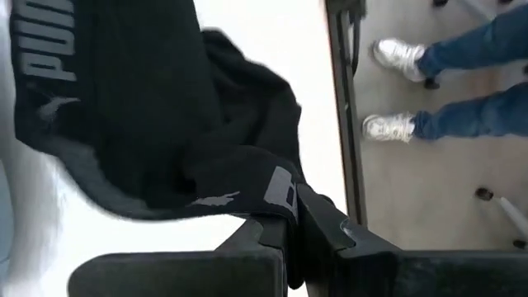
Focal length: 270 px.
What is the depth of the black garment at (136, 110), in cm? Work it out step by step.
Actual size ≈ 20.7 cm
Edges: (16, 110), (299, 110)
Size in pixels = 299 - 16 = 283 px
Distance = focal length × actual size / size in pixels = 270 × 20.7 / 283 = 19.7 cm
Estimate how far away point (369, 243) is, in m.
0.060
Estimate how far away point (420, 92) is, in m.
1.166
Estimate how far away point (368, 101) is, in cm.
110.9
